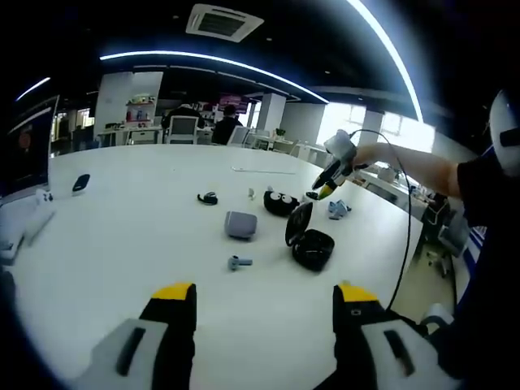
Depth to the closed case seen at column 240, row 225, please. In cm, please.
About 24.8 cm
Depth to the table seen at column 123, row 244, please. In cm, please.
About 17.1 cm
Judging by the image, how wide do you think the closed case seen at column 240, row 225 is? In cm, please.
About 4.8 cm
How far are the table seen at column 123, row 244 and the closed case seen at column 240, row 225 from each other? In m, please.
About 0.178 m
